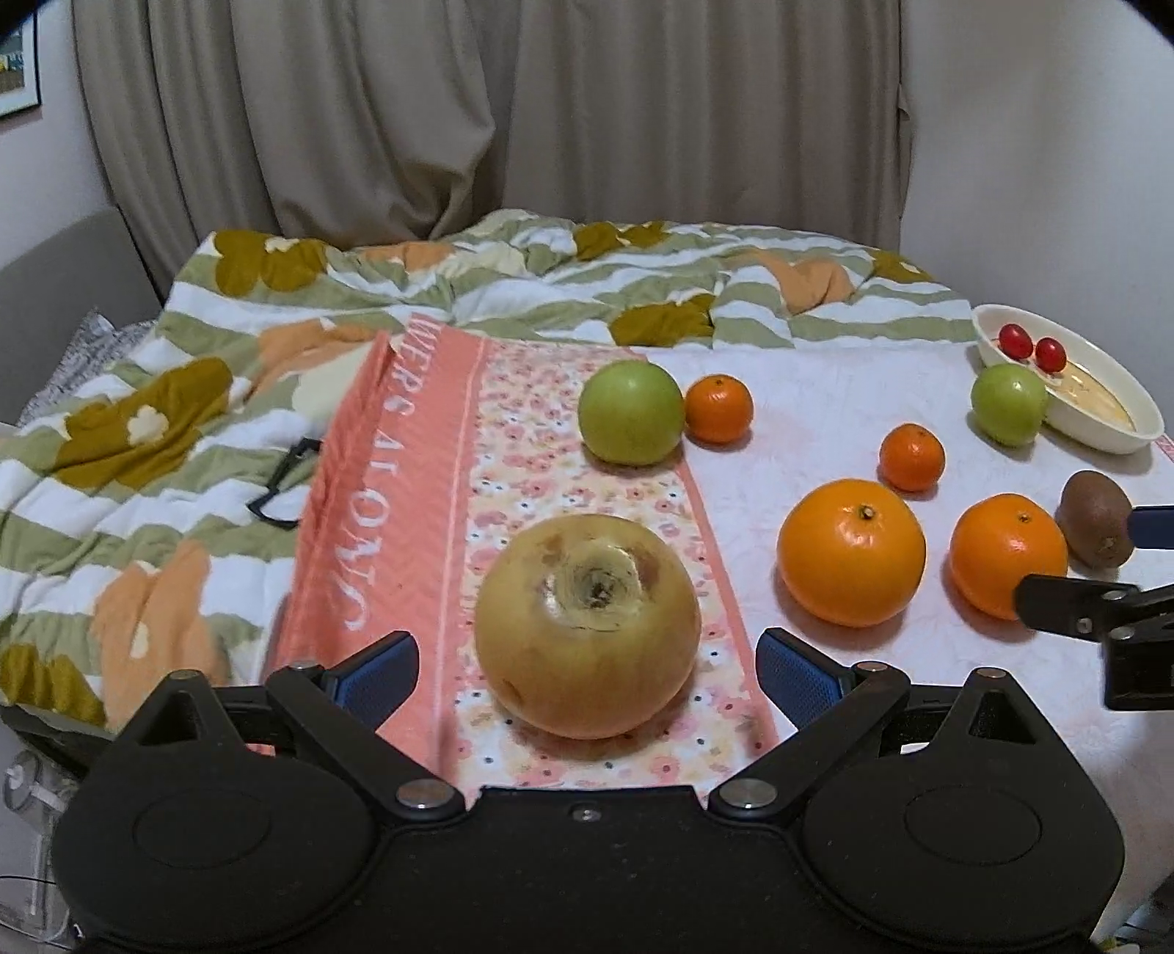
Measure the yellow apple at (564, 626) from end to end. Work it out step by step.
Actual size ≈ 6.6 cm
Endpoints: (474, 626), (700, 626)
Size in the image = 700 - 474 = 226 px
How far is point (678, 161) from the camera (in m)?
1.198
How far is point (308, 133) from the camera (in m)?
0.929
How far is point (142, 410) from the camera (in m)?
0.616
